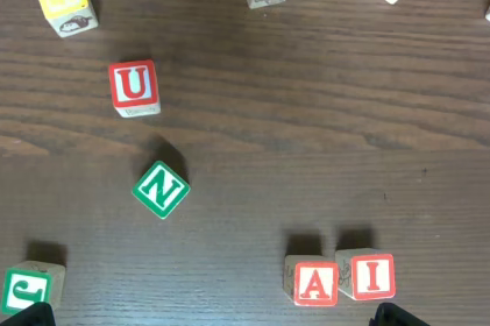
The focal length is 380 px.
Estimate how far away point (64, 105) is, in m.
0.279
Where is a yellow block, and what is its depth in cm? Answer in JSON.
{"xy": [61, 2], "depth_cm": 25.0}
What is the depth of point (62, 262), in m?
0.278
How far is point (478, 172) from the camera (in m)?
0.297
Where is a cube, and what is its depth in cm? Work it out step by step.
Location: (366, 264)
Edge pixels: (340, 276), (393, 272)
Size in the image = sqrt((393 - 340)^2 + (276 - 272)^2) = 53 px
Real size ≈ 3.6 cm
Depth = focal length * real size / size in the image = 380 * 3.6 / 53 = 25.8 cm
